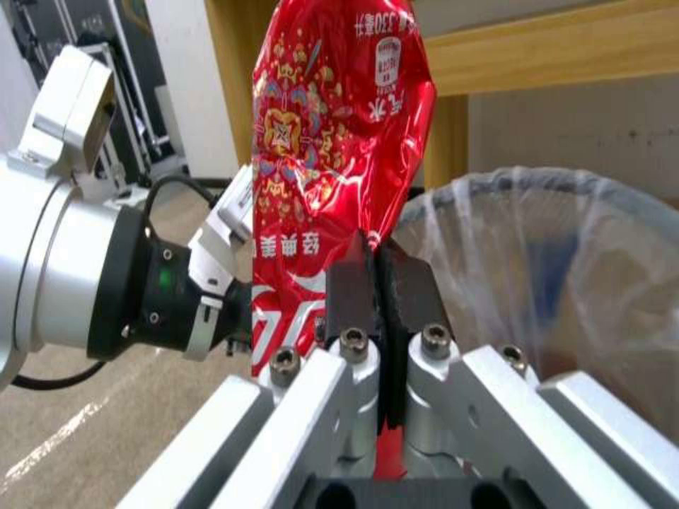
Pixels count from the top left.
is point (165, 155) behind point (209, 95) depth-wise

yes

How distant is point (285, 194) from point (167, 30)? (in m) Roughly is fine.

2.1 metres

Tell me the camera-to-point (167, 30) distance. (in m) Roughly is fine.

1.9 metres

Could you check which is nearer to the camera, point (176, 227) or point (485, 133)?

point (485, 133)

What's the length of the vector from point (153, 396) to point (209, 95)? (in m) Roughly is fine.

1.4 metres

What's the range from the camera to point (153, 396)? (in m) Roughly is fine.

0.8 metres

